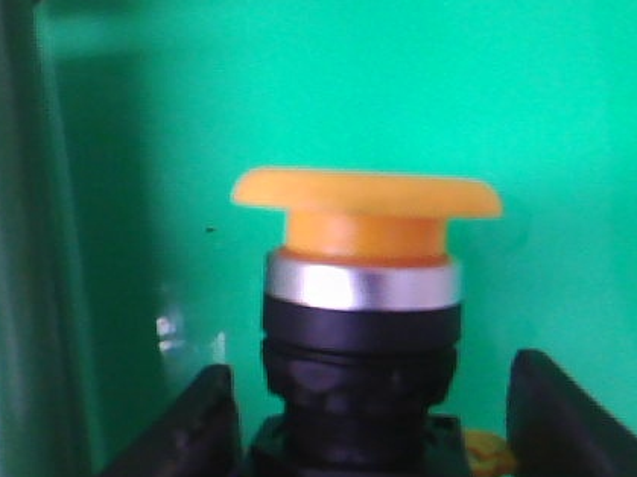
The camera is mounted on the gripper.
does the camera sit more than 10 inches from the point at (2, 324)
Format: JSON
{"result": false}
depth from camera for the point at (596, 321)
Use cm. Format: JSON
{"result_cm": 20.2}
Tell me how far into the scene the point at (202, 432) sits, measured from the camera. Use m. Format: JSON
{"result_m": 0.093}
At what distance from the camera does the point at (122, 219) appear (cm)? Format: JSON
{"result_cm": 19.2}
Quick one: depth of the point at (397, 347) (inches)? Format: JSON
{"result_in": 3.6}
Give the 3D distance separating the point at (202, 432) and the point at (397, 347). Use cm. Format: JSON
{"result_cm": 2.6}
